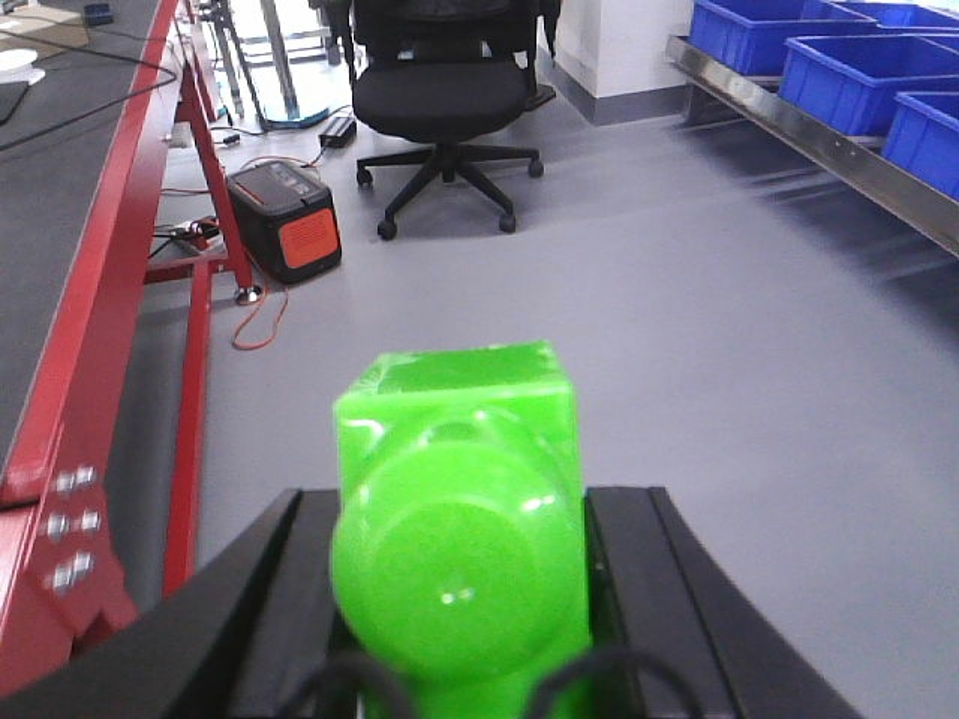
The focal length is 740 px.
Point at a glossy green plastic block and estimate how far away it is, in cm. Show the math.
Position in the image: (450, 435)
Endpoints: (332, 540), (585, 526)
Size in pixels = √((585 - 332)² + (540 - 526)²) = 253 px
Actual size ≈ 3.0 cm
Depth = focal length · actual size / size in pixels = 740 · 3.0 / 253 = 8.8 cm
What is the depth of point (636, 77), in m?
2.78
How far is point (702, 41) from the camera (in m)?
2.44
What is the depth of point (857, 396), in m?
1.68
